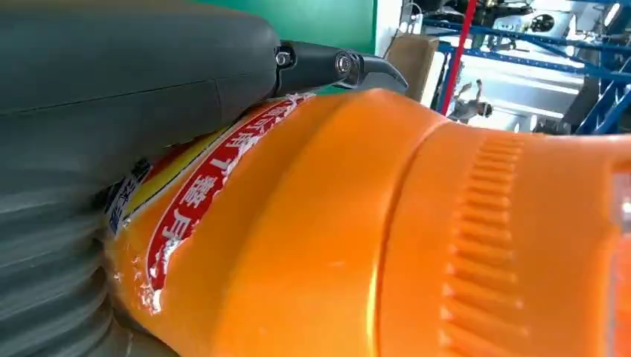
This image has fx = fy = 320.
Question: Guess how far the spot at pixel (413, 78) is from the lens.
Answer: 91.4 cm

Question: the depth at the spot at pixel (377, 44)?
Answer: 79.8 cm

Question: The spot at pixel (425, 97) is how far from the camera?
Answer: 78.2 cm

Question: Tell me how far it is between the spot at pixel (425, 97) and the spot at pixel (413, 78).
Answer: 16.0 cm

